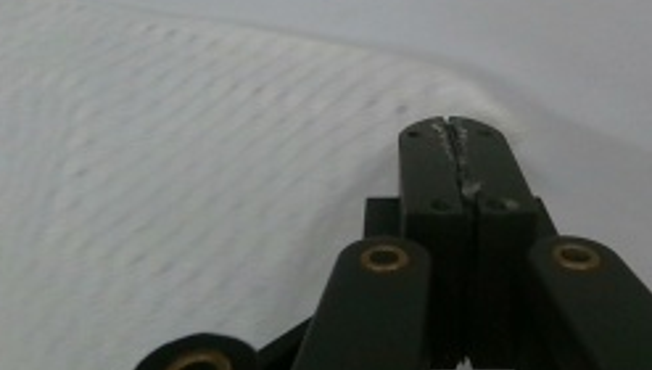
(1) How far into the scene is point 302,212, counting from the camera?
(A) 9 cm
(B) 13 cm
(C) 19 cm
(D) 27 cm
Solution: (B)
(2) Estimate how far from the lens the cloth at 120,202 is.
(A) 22 cm
(B) 15 cm
(C) 49 cm
(D) 33 cm
Solution: (B)
(3) Measure the straight-line distance from point 1,299 to point 236,128.
(A) 13 cm
(B) 7 cm
Solution: (B)
(4) what is distance of point 355,43 to the camera
(A) 39 cm
(B) 14 cm
(C) 9 cm
(D) 23 cm
Solution: (B)
(5) Compute the depth of point 368,48 in camera coordinates.
(A) 14 cm
(B) 2 cm
(C) 3 cm
(D) 7 cm
Solution: (A)
(6) Distance, point 368,48 to the cloth at 120,202?
(A) 4 cm
(B) 7 cm
Solution: (B)
(7) distance camera point 183,162
(A) 15 cm
(B) 25 cm
Solution: (A)
